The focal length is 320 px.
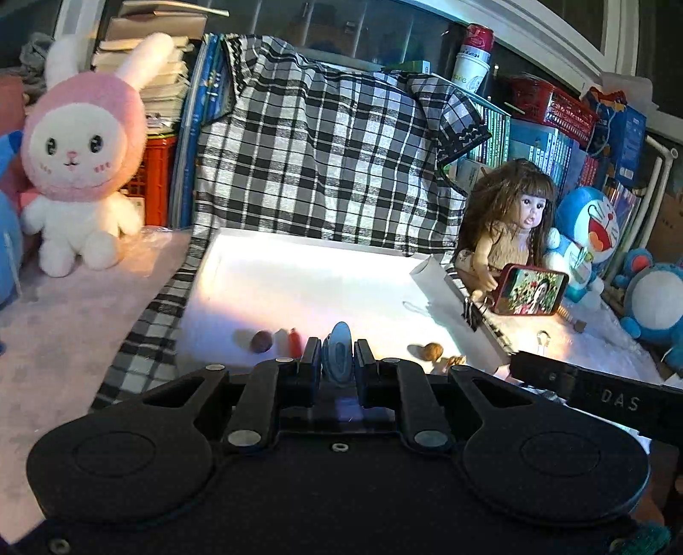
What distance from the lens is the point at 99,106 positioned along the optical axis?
0.225 m

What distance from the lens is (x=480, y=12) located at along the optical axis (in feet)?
1.641

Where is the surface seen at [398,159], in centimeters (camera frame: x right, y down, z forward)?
(8.7, -16.1, 44.7)

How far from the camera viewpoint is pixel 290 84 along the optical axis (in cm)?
37.9

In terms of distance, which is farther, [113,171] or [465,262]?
[465,262]

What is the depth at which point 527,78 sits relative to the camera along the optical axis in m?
0.515

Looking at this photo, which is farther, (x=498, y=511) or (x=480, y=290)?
(x=480, y=290)

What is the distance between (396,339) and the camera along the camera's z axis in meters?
0.323

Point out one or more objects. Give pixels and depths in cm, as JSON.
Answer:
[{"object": "walnut", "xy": [432, 350], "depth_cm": 29.7}, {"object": "checked cloth", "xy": [325, 150], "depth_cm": 41.3}, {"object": "dark round nut", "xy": [261, 340], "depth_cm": 26.1}, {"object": "white tray", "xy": [299, 282], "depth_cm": 37.4}, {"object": "pink rabbit plush", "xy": [83, 167], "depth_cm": 24.2}]

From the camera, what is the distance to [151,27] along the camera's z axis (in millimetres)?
305

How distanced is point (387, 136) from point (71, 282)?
1.490ft

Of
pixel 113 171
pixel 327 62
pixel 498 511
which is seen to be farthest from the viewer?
pixel 327 62

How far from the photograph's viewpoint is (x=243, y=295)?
32.7cm

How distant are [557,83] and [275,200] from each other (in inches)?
32.09

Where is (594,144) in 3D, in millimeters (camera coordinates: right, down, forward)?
(625, -301, 546)

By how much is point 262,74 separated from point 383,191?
244 millimetres

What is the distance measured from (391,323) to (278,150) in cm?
25.7

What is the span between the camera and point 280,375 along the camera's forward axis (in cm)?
9.3
